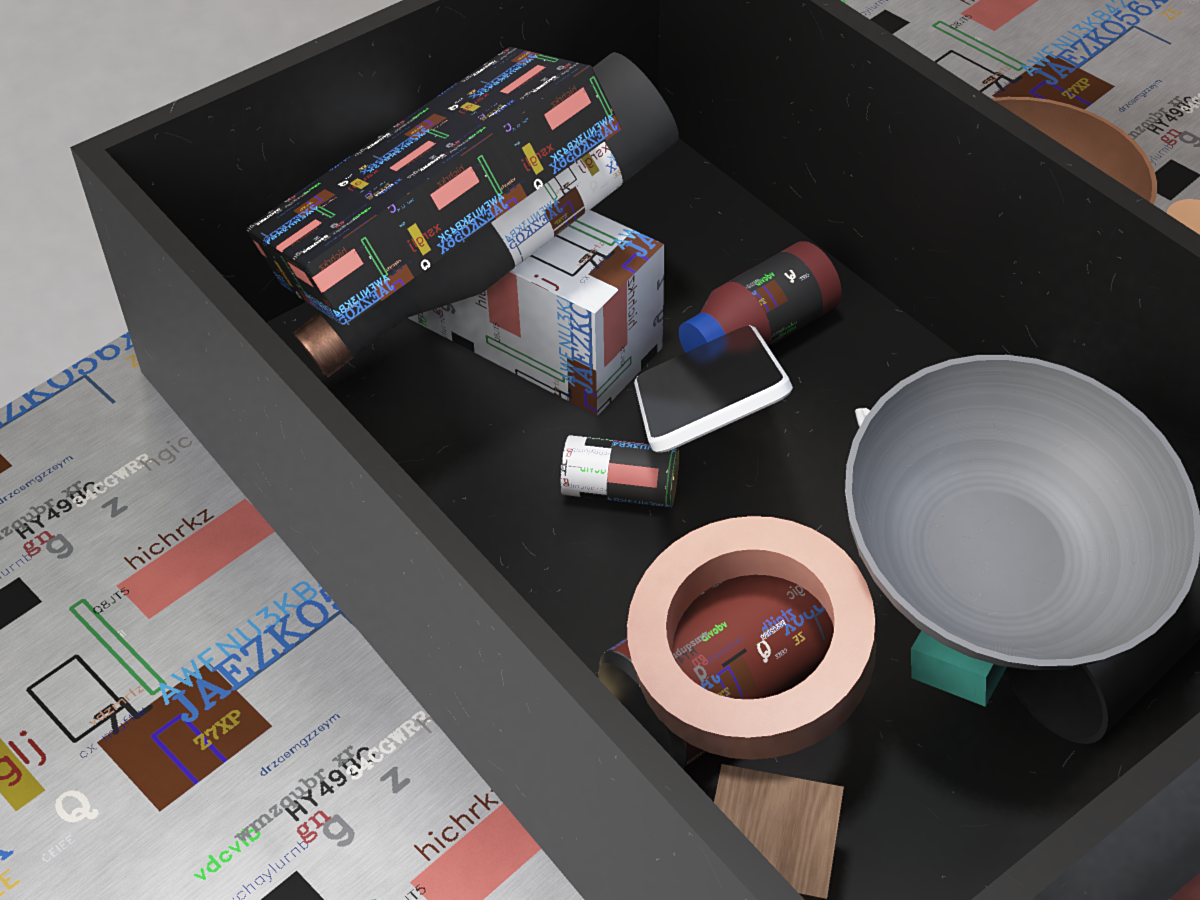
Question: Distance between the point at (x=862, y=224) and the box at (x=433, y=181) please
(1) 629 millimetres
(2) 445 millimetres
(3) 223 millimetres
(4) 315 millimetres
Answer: 4

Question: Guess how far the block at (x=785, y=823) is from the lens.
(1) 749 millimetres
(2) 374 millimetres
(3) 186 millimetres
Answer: 1

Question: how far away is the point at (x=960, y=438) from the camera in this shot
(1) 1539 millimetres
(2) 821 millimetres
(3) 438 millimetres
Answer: 2

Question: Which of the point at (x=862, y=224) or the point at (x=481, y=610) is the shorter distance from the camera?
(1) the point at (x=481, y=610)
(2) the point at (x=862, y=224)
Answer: 1

